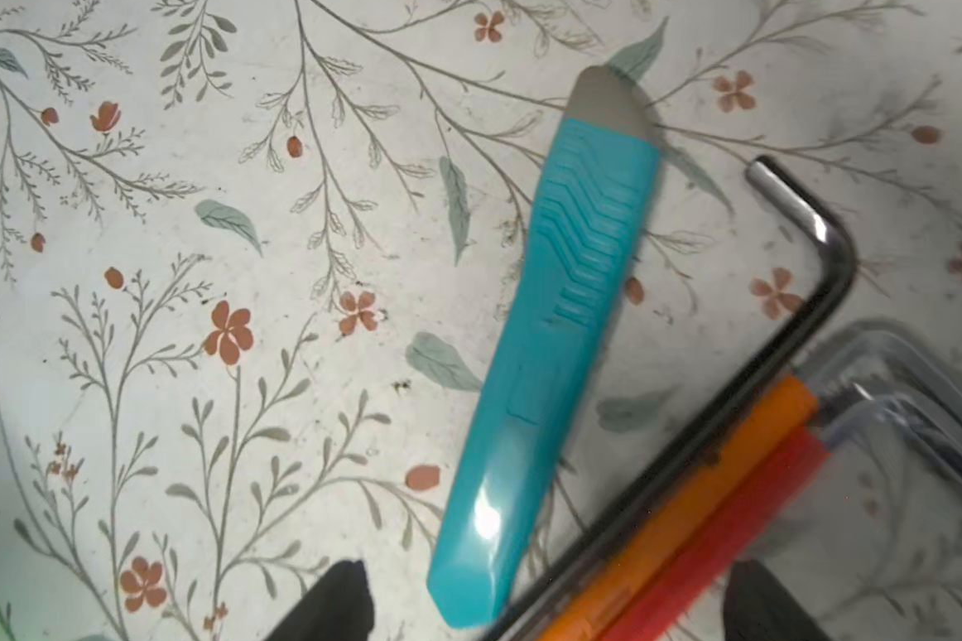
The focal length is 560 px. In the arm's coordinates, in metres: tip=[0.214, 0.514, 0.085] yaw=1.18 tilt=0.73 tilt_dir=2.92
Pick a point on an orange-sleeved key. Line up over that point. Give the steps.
Orange-sleeved key: pixel (786, 409)
Where the gripper would land: (581, 521)
Error right in the picture ~ 0.058 m
Error up in the picture ~ 0.029 m
Picture right, in the arm's axes = (cos(yaw), sin(yaw)) = (cos(1.18), sin(1.18)) = (0.381, 0.925)
Picture up, in the arm's axes = (-sin(yaw), cos(yaw)) = (-0.925, 0.381)
Move = error right * picture right + error up * picture up = 0.058 * (0.381, 0.925) + 0.029 * (-0.925, 0.381) = (-0.005, 0.065) m
New position = tip + move = (0.214, 0.514) + (-0.005, 0.065) = (0.209, 0.579) m
Length of the move = sqrt((-0.005)**2 + 0.065**2) = 0.065 m
Lined up before the move (within 0.02 m)? 0.065 >= 0.02, so no
